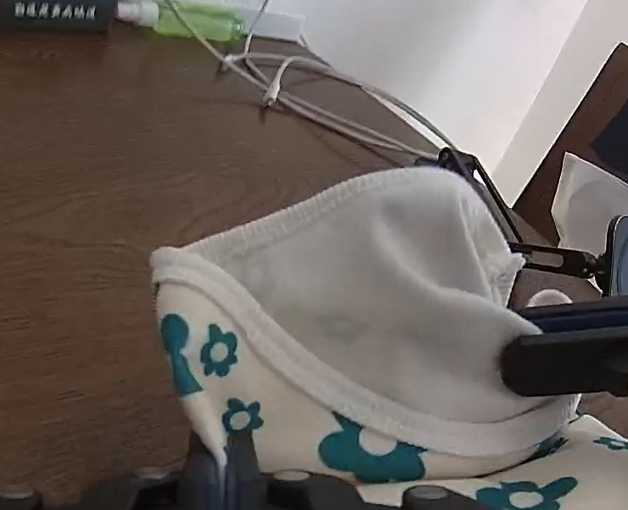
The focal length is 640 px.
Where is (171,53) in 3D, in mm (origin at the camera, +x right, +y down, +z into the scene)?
(-115, -170, 498)

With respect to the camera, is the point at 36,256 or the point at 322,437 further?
the point at 36,256

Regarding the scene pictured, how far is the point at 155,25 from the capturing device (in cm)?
51.9

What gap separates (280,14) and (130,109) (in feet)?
0.99

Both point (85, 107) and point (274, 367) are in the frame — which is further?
point (85, 107)

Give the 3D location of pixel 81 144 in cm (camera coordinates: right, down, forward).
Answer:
(-12.7, -6.3, 33.0)

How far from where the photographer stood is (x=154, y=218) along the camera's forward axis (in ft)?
0.98

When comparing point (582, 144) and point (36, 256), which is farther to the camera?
point (582, 144)

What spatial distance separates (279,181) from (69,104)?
13.9 cm

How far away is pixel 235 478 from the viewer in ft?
0.38

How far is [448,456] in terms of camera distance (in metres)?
0.18

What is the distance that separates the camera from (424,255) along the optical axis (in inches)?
6.70

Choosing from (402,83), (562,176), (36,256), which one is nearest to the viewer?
(36,256)

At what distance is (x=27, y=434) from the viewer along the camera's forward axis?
0.18 meters

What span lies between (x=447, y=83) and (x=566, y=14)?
337mm

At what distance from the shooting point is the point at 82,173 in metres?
0.31

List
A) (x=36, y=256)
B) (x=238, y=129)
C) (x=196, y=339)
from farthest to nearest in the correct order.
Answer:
(x=238, y=129) → (x=36, y=256) → (x=196, y=339)

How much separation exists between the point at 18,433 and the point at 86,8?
388 mm

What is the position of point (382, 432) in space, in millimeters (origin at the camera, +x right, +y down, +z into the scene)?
(20, 49, 172)

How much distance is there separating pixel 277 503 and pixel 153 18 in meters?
0.50

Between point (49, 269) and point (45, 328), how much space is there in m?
0.03

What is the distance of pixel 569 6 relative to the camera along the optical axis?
107.6 cm

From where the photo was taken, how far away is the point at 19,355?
0.20 m
